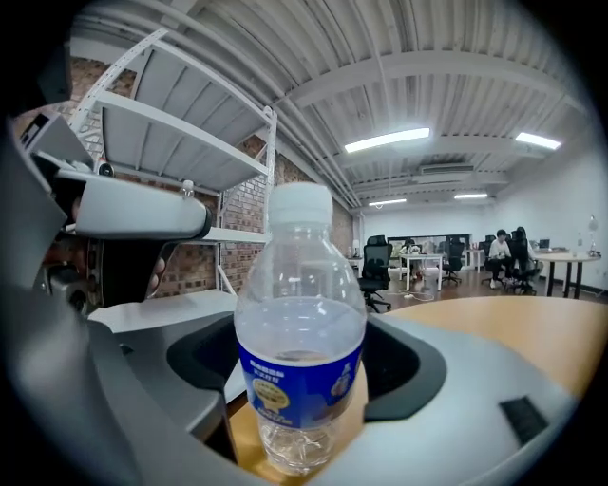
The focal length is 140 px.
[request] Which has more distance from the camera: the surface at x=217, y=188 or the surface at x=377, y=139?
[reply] the surface at x=377, y=139
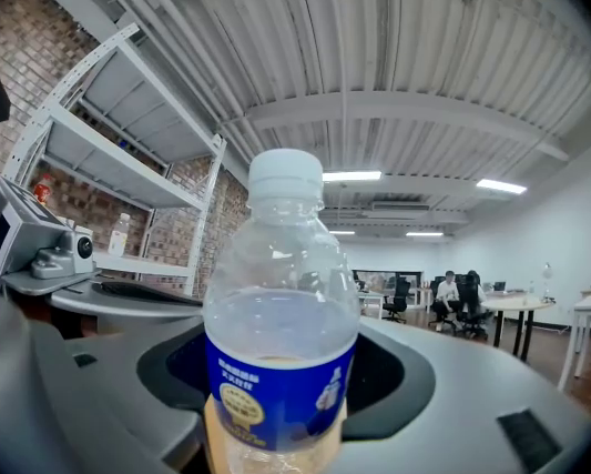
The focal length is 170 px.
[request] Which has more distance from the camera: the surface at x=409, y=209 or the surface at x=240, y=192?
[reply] the surface at x=409, y=209
